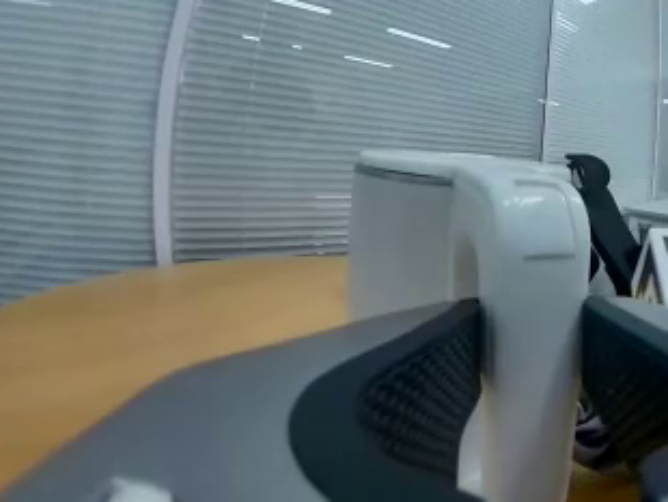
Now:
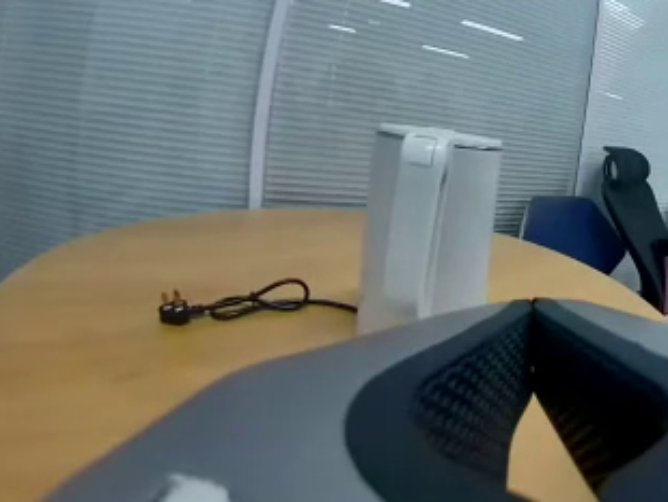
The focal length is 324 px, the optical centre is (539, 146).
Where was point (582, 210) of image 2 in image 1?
hidden
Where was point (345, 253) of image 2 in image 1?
[293, 332]
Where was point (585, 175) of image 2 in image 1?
hidden
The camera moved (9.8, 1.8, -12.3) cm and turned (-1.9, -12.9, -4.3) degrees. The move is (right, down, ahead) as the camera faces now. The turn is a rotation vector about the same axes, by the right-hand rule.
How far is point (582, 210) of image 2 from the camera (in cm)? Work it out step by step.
Match in image 1: hidden, so can't triangulate
Estimated depth ≈ 119.3 cm
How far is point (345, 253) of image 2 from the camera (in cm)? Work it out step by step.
Match in image 1: (293, 332)
Lens distortion: too large to triangulate
Estimated depth ≈ 54.7 cm
